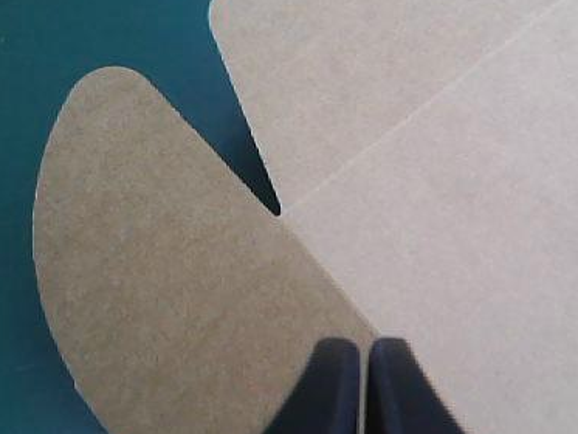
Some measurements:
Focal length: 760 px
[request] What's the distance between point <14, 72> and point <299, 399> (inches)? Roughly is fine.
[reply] 13 inches
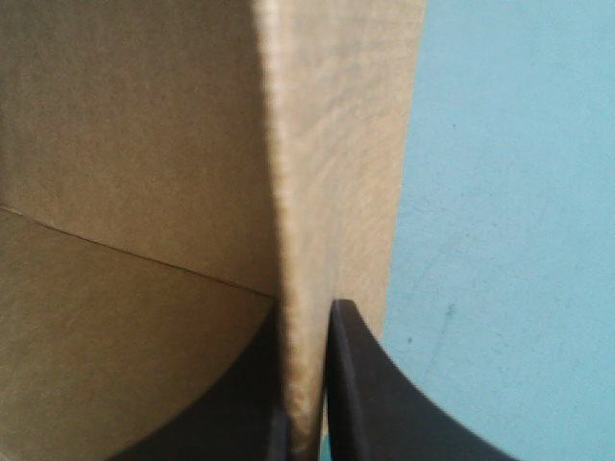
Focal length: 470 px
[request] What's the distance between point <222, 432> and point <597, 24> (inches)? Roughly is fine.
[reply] 19 inches
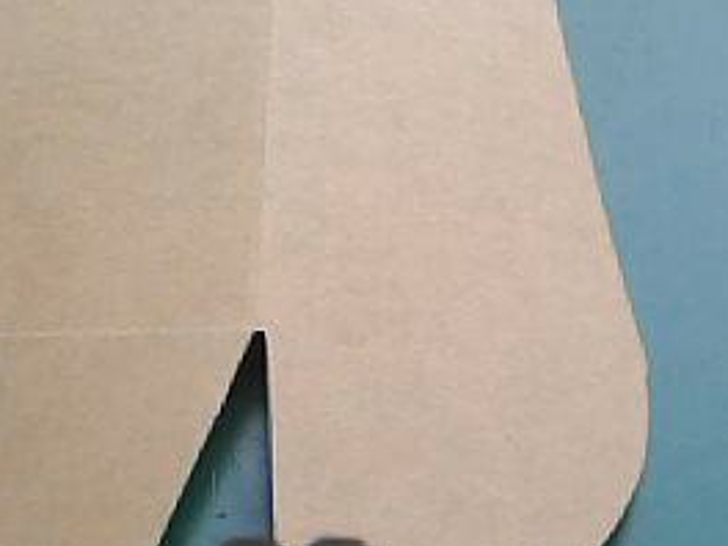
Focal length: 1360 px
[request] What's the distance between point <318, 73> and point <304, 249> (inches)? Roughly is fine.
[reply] 4 inches
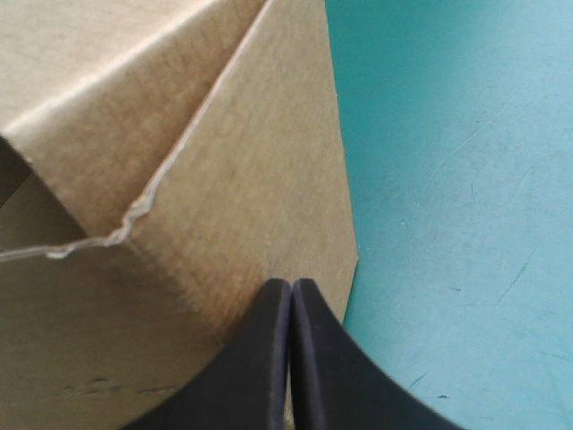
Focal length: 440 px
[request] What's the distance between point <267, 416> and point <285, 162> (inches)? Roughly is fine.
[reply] 3 inches
